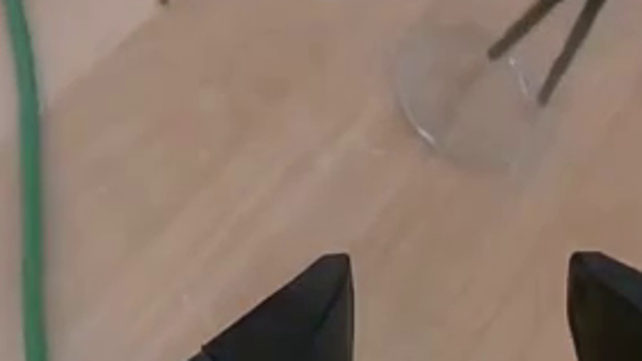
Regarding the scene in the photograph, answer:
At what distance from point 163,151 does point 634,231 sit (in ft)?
0.540

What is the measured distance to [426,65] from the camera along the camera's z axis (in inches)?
10.15

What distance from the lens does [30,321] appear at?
19.4 centimetres

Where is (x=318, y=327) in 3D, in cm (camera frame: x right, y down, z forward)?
(0.0, 1.6, 8.0)

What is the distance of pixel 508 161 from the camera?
0.831ft

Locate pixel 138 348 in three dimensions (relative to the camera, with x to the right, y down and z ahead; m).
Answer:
(-0.047, 0.044, 0.200)

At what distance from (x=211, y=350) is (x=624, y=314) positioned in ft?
0.152

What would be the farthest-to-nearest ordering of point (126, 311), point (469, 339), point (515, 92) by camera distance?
point (515, 92) → point (469, 339) → point (126, 311)

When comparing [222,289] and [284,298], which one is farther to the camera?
[222,289]

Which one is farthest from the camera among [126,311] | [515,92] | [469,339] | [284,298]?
[515,92]

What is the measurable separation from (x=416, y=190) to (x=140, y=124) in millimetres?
88

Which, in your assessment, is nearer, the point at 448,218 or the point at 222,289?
the point at 222,289

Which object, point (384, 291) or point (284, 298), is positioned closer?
point (284, 298)

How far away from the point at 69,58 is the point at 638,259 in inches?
7.84

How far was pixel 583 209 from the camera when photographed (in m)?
0.255

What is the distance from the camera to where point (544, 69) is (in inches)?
10.72

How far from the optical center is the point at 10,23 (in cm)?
22.2

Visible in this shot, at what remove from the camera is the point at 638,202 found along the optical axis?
0.862 feet

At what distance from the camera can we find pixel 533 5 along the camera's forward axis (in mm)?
273

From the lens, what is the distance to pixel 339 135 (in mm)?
238

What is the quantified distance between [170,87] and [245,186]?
3.8 centimetres

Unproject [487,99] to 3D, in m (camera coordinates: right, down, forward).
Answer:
(0.060, -0.029, 0.260)
